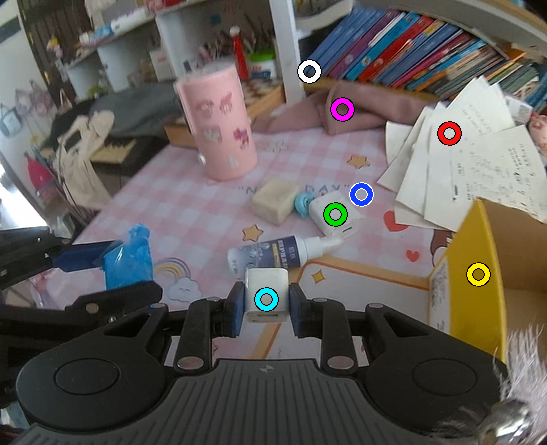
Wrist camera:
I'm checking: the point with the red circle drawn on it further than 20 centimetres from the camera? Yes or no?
yes

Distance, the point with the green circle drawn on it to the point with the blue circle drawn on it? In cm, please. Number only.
7.6

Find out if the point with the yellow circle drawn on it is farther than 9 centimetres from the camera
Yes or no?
yes

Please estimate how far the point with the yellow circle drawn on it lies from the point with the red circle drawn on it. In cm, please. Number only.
33.5

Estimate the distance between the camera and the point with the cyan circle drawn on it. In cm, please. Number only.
12.8

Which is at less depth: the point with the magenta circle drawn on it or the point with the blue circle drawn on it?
point with the blue circle drawn on it

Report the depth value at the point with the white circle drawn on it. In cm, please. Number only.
53.3

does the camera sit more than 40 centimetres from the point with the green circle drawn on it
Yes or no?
no

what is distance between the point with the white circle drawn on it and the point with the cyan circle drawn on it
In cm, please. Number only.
59.4

